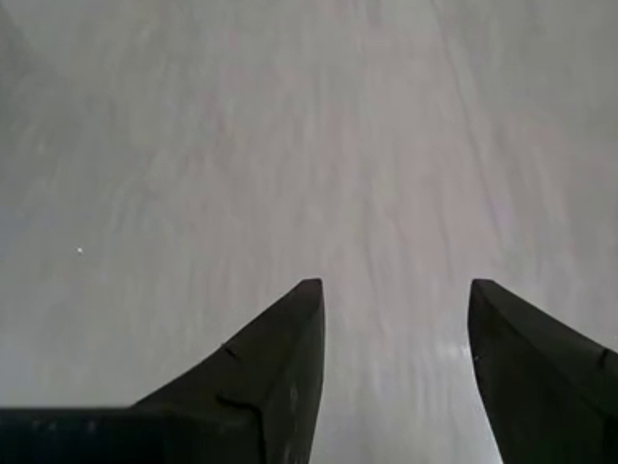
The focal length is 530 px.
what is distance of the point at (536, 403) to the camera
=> about 7.3 centimeters
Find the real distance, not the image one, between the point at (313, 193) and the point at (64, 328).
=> about 10.4 centimeters
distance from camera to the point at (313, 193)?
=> about 21.3 centimeters
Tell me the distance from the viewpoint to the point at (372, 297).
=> about 19.2 centimeters
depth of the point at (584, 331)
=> about 17.9 centimeters
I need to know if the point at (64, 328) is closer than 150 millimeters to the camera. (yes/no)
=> no
